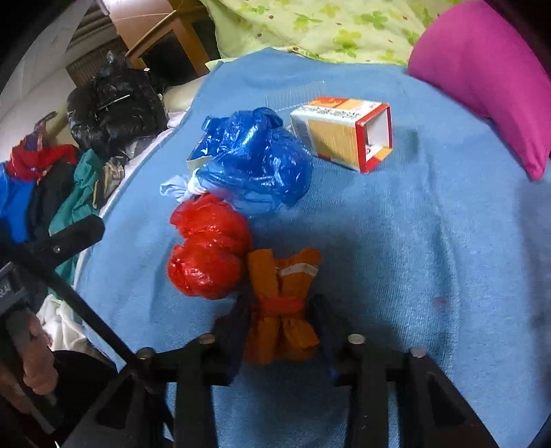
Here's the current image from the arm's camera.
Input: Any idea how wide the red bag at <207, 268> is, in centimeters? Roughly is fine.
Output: That'd be about 5 centimeters.
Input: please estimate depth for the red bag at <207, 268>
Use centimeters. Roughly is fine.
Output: It's 12 centimeters away.
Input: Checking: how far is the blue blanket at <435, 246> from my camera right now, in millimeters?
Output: Maybe 112 millimeters.
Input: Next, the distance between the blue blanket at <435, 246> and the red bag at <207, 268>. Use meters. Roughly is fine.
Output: ~0.14 meters
